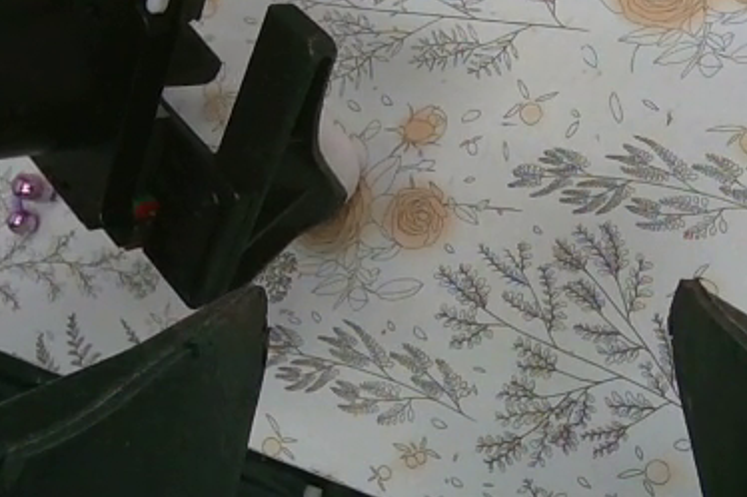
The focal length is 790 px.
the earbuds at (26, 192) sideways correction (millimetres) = left by 217
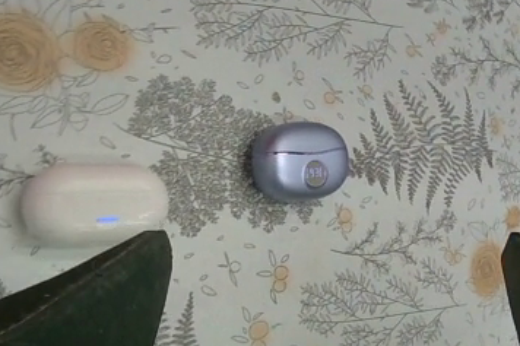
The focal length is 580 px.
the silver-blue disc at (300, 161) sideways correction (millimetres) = left by 24
